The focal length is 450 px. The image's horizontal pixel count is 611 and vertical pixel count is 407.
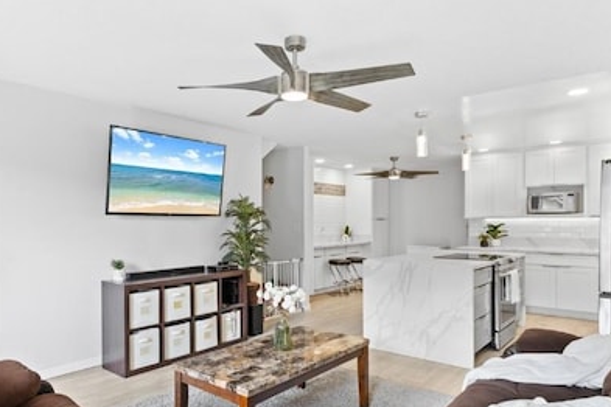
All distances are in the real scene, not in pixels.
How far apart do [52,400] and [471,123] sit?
15.3 feet

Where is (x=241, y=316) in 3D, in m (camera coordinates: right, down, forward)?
(-0.69, 1.20, 4.60)

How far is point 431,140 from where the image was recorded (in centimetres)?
595

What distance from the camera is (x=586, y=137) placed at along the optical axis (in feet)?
19.0

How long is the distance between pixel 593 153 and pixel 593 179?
13.2 inches

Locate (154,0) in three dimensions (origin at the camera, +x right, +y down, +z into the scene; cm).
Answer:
(-74, -98, 217)

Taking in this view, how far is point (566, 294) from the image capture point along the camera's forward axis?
20.0 feet

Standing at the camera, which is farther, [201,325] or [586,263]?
[586,263]

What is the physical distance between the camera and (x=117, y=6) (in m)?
2.22

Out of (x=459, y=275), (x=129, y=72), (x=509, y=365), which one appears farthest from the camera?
(x=459, y=275)

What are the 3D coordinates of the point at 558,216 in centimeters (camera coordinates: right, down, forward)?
(338, 20, 639)

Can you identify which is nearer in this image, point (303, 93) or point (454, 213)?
point (303, 93)

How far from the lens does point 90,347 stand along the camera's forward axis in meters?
3.69

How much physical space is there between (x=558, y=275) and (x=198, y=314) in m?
4.81

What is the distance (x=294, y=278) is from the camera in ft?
20.5

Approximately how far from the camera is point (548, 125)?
520 cm

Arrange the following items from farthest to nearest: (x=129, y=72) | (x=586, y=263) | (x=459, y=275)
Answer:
1. (x=586, y=263)
2. (x=459, y=275)
3. (x=129, y=72)

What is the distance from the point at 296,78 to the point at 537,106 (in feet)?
9.74

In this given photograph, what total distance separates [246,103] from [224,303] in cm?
204

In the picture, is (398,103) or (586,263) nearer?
(398,103)

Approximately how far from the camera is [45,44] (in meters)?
2.61

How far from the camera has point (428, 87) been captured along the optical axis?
3706 millimetres

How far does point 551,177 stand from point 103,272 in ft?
19.0
